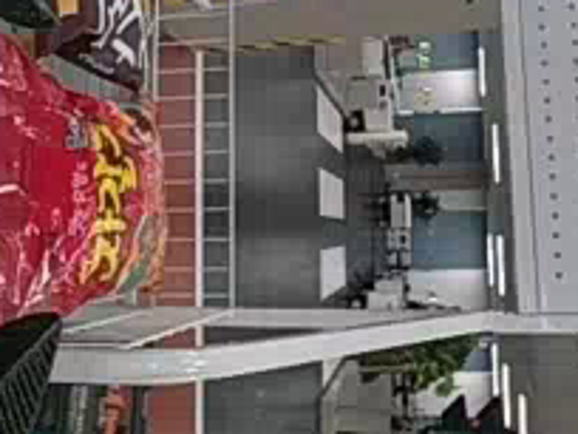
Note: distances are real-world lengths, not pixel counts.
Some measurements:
Say how far the point at column 440, row 273 is from the point at column 358, row 106.

~4.18 meters.

Estimate, in the real 3D scene, the distance from the point at column 361, row 211 to the point at column 55, row 225.

~9.34 meters.

Now determine: the point at column 440, row 60 or the point at column 55, row 225, which is farther from the camera?

The point at column 440, row 60.

Of the point at column 446, row 83 and the point at column 440, row 273, which is a longer way from the camera?

The point at column 440, row 273.

In this image, is the point at column 361, row 211 over 5 meters away from the camera? Yes or no?

Yes.

